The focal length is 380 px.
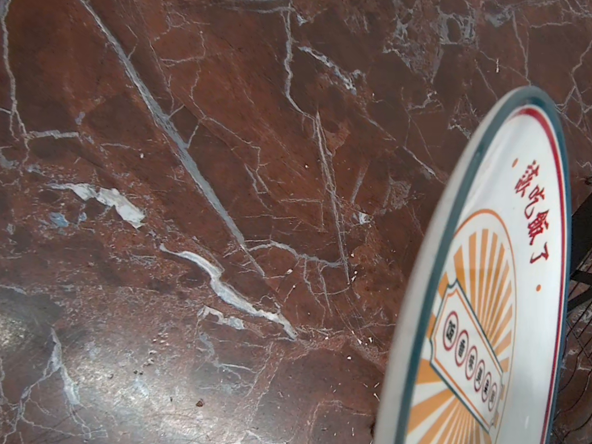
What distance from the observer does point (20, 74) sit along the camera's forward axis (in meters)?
0.292

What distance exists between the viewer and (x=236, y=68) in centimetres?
31.7

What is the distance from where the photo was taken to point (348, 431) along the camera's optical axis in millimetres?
357

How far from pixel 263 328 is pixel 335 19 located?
0.248 meters

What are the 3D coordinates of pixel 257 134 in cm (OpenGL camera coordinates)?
(-2.6, 6.3, -32.3)

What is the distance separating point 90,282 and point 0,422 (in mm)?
103

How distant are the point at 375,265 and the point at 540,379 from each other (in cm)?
18.1

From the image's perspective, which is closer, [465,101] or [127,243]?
[127,243]

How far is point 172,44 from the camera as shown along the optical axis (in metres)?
0.308

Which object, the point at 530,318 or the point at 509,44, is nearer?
the point at 530,318

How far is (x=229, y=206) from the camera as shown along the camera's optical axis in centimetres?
32.2

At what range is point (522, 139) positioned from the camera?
131mm

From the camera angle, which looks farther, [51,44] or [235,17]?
[235,17]

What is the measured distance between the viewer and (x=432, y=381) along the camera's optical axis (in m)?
0.109

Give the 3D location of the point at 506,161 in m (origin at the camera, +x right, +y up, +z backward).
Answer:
(0.078, 0.021, -0.130)

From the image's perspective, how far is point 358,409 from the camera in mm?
358

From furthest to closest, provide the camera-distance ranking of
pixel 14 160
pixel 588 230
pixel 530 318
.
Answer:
pixel 588 230, pixel 14 160, pixel 530 318

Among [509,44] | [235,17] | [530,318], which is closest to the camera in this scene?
[530,318]

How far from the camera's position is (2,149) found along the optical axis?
0.292m

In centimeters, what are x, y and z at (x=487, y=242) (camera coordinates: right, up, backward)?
(7.6, -0.7, -13.9)

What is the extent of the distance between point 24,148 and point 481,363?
0.302 meters

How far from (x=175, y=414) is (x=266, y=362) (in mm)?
77

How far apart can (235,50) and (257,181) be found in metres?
0.091
